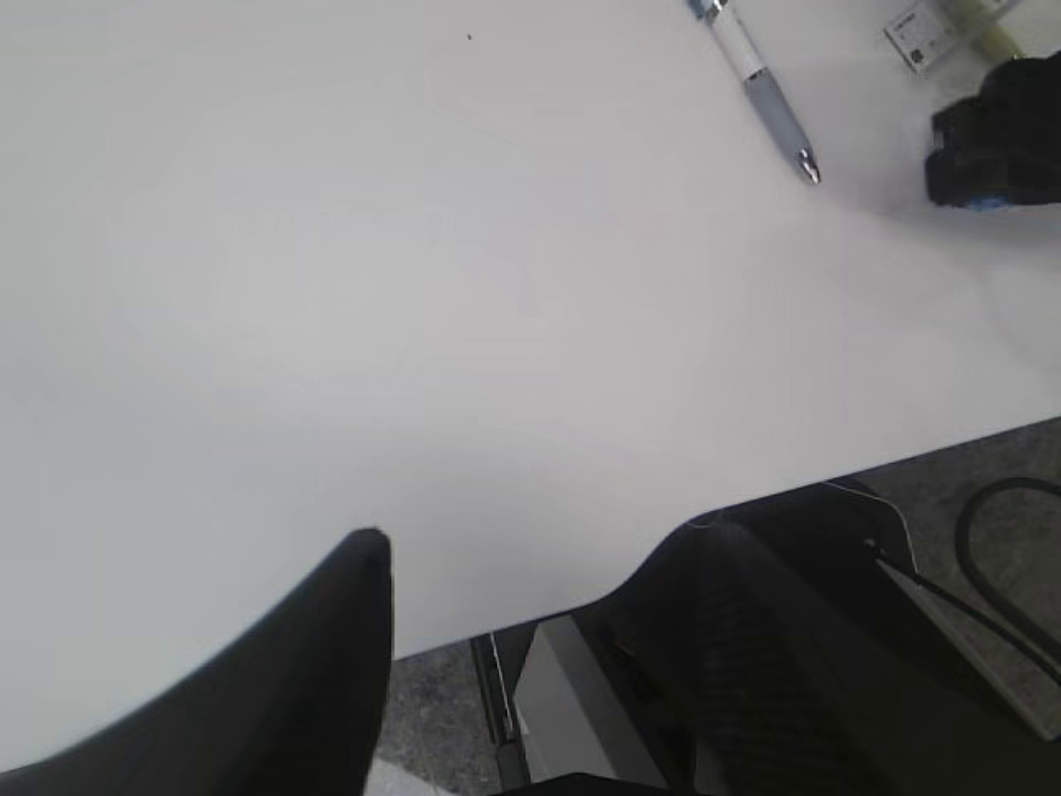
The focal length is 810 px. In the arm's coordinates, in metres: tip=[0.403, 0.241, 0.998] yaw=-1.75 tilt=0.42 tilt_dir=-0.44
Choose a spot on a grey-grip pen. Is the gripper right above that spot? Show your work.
Grey-grip pen: at (760, 87)
Where the gripper would land: (478, 462)
Error right in the picture ≈ 0.122 m
Error up in the picture ≈ 0.165 m
Picture right, in the arm's axes = (cos(yaw), sin(yaw)) = (cos(-1.75), sin(-1.75)) = (-0.178, -0.984)
Picture up, in the arm's axes = (-sin(yaw), cos(yaw)) = (0.984, -0.178)
Move = error right × picture right + error up × picture up = 0.122 × (-0.178, -0.984) + 0.165 × (0.984, -0.178) = (0.141, -0.149) m
Goal = tip + move = (0.403, 0.241) + (0.141, -0.149) = (0.544, 0.092) m
Length of the move = √(0.141² + (-0.149)²) = 0.205 m
Lined up (within 0.02 m)? 0.205 ≥ 0.02, so no
